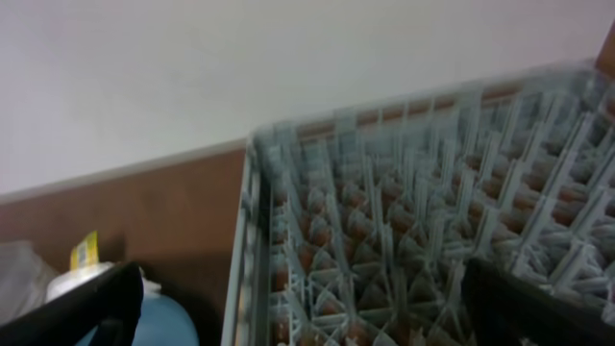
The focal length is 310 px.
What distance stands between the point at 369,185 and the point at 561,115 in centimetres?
29.0

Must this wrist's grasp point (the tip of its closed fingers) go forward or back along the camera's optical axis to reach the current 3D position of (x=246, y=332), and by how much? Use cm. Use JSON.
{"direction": "forward", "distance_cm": 20.4}

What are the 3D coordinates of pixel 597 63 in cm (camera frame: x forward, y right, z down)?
(55.8, 52.8, -19.4)

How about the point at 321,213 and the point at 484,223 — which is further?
the point at 321,213

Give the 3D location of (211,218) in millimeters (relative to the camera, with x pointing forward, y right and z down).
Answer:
(510, -151, 77)

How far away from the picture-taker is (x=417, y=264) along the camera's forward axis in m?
0.364

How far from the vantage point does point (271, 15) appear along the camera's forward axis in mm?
485

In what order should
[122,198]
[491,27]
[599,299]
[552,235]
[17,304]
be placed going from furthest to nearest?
[122,198] → [491,27] → [17,304] → [552,235] → [599,299]

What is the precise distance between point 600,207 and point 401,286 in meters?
0.251

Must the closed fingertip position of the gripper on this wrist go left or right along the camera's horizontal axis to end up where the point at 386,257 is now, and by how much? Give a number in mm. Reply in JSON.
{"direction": "right", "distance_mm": 100}

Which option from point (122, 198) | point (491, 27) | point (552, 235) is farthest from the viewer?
point (122, 198)

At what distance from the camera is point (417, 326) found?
1.048ft

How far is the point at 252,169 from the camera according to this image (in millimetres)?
440

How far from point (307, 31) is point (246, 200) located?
296mm

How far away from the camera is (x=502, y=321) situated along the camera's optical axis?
7.6 cm

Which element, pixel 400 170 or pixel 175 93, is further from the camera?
pixel 175 93

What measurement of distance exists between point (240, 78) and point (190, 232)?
27.6 centimetres

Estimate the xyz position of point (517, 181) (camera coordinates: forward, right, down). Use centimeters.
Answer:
(39.8, 27.4, 1.2)

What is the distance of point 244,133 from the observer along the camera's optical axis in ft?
2.071

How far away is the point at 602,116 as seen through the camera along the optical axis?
15.73 inches

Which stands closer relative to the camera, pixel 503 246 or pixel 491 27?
pixel 503 246

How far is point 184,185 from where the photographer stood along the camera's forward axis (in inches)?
23.08

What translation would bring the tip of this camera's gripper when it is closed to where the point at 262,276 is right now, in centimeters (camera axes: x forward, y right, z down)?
(27.8, -5.0, 9.1)

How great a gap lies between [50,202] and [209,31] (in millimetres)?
503

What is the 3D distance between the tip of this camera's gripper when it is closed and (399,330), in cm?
27.9

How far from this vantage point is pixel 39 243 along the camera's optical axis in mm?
561

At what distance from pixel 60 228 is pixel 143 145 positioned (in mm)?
213
